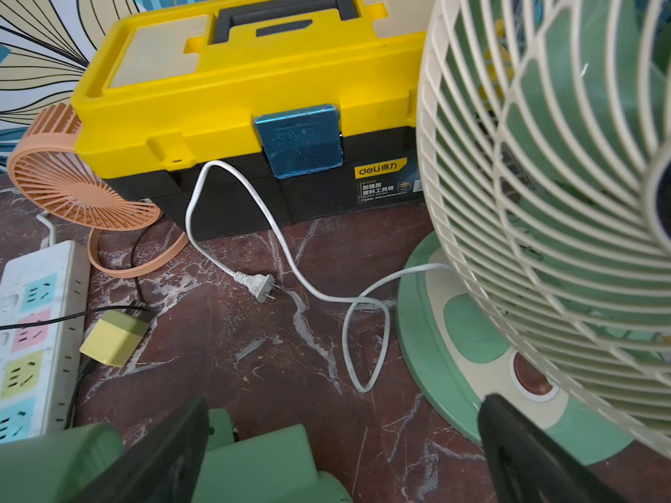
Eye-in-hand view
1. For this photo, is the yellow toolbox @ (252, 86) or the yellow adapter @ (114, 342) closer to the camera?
yellow toolbox
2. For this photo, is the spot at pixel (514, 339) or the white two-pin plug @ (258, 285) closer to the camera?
spot at pixel (514, 339)
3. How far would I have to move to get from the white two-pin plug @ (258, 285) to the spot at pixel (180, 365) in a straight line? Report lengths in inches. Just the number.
4.2
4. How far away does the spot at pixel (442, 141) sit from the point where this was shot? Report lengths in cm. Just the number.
13.9
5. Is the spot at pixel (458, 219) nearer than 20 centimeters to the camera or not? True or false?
true
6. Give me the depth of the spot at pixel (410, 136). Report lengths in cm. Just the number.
25.2
